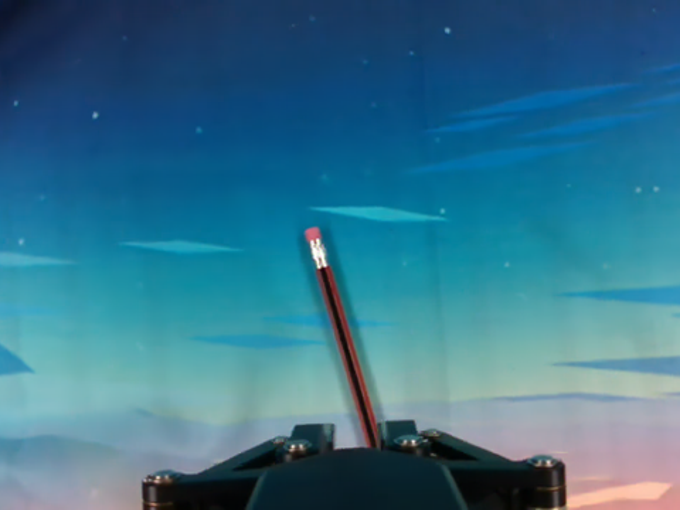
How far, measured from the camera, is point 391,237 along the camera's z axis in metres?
0.317

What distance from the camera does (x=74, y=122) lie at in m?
0.326

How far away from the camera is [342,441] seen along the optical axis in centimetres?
31.8

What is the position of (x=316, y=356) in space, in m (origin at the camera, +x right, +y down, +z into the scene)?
(-0.012, 0.051, 0.318)

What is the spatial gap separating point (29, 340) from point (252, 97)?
0.543 feet

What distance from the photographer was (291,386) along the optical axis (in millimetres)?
319

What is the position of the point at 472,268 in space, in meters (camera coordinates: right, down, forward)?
(0.066, 0.007, 0.315)

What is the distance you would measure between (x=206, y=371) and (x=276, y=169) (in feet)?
0.351

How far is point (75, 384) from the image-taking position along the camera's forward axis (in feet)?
1.065

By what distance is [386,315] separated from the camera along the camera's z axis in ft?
1.039

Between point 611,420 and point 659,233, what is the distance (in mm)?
95

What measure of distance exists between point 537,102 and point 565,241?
0.228ft

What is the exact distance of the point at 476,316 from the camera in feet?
1.032

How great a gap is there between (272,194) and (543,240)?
13.6 cm

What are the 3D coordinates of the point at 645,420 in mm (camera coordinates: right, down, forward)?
(150, 81, 310)

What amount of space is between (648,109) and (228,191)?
0.210 m

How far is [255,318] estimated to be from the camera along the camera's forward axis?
1.050 feet

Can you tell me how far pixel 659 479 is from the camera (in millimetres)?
309
